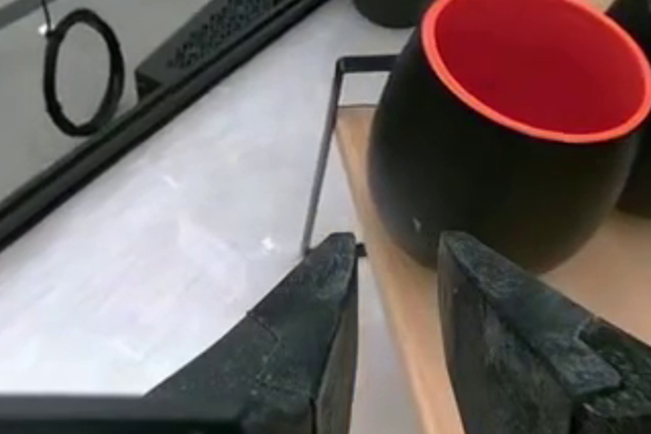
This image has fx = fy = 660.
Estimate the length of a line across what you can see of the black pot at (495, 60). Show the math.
Real span ≈ 9.2 cm
Edge pixels: (386, 90), (625, 175)
Span in the image = √((625 − 386)² + (175 − 90)²) = 254 px
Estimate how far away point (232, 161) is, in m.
0.52
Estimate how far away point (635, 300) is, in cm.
30.4
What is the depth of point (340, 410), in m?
0.07
